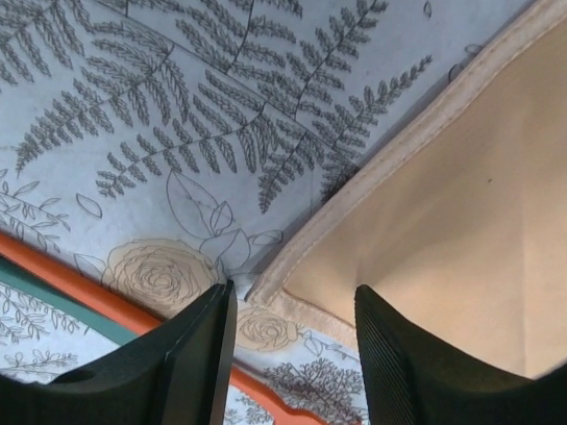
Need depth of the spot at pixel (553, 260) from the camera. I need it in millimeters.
~147 millimeters
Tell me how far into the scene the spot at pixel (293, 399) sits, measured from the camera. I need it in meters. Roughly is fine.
~0.19 meters
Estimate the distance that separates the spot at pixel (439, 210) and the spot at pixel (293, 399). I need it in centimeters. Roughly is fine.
~11 centimeters
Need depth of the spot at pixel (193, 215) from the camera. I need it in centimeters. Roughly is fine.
~13 centimeters
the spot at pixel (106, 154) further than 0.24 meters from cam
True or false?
false
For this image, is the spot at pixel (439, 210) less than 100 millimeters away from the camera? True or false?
false
